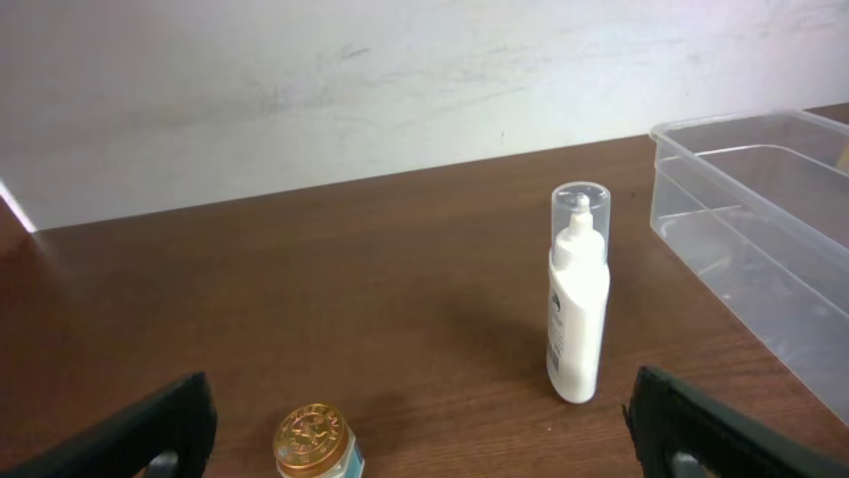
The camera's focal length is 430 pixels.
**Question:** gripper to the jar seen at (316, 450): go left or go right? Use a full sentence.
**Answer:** For alignment with the jar seen at (316, 450), the direction of travel is left.

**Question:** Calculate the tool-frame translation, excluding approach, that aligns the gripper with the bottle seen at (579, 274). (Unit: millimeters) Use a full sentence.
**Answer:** The in-plane displacement from the gripper axis to the bottle seen at (579, 274) amounts to 81 mm to the right and 43 mm down.

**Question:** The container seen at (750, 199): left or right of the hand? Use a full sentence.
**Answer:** To reach the container seen at (750, 199), the hand has to go right.

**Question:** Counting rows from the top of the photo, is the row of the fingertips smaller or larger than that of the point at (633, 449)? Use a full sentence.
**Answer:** The row number is smaller for the fingertips.

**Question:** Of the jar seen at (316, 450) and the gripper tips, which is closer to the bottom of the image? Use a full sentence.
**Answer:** The jar seen at (316, 450) is closer to the bottom edge than the gripper tips.

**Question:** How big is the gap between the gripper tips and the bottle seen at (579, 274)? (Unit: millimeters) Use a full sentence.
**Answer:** Distance from the claw tips to the bottle seen at (579, 274) is estimated at 155 mm.

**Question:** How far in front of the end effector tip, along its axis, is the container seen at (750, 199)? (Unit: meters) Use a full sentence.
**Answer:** Counting only the direction the gripper points, the container seen at (750, 199) is ahead of the jaw tips by 0.186 m.

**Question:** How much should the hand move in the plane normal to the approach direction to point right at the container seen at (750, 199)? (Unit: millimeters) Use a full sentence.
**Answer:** In the tool frame, pointing the fingers straight at the container seen at (750, 199) calls for a shift of 208 mm to the right and 25 mm down.

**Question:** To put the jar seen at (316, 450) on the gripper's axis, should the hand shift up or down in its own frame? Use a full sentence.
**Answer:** In the tool frame, the vertical direction toward the jar seen at (316, 450) is down.

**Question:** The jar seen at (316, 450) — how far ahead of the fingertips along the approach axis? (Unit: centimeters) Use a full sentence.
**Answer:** The along-axis distance from the fingertips to the jar seen at (316, 450) works out to 7.7 cm.

